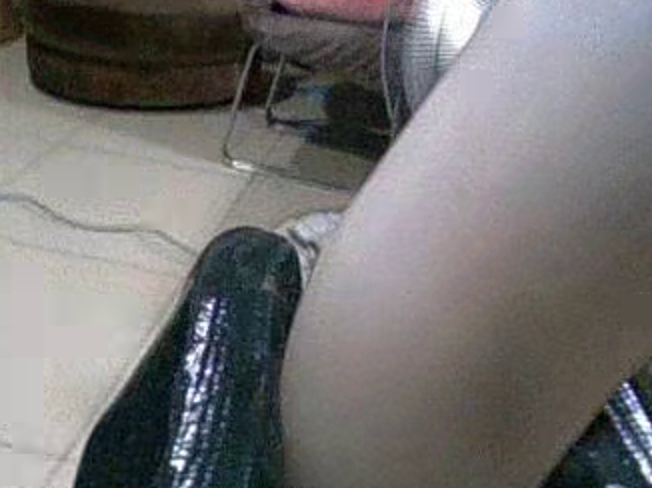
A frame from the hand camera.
Distance of the spot at (257, 455) from the lens? Give it in inches. No need to be exact.
Its depth is about 2 inches.
